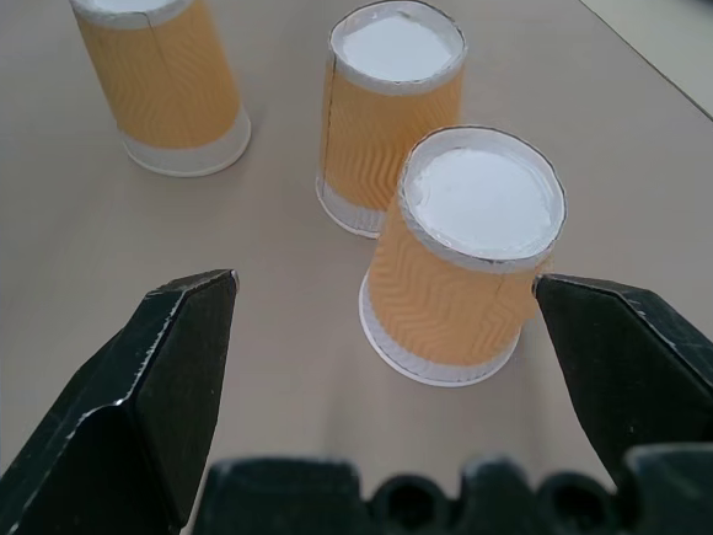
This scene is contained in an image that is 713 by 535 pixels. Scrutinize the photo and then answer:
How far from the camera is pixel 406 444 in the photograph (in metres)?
0.194

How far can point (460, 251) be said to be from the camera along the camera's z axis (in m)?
0.137

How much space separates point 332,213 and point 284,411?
0.317 feet

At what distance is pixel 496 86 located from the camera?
1.003 ft

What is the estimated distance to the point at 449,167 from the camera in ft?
0.513

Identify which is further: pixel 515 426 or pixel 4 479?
pixel 515 426

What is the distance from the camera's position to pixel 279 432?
0.194m

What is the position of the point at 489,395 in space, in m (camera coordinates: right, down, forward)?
(0.056, 0.054, 0.204)

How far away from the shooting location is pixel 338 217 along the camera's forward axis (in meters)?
0.236

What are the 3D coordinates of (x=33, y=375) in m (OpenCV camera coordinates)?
(-0.136, 0.046, 0.201)

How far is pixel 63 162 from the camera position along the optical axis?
0.860ft

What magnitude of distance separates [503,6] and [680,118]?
0.489 feet

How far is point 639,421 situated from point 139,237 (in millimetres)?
228

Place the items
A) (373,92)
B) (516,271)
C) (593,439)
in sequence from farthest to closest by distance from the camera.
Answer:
(373,92)
(516,271)
(593,439)

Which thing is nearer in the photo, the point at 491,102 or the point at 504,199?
the point at 504,199

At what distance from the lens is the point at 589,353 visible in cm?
8.4

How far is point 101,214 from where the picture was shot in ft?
0.805

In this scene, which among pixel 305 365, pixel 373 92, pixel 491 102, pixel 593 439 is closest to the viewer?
pixel 593 439

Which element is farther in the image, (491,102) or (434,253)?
(491,102)

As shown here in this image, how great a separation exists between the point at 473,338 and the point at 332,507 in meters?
0.127

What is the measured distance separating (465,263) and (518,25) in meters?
0.281

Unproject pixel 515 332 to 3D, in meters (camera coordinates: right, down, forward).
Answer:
(0.059, 0.024, 0.182)
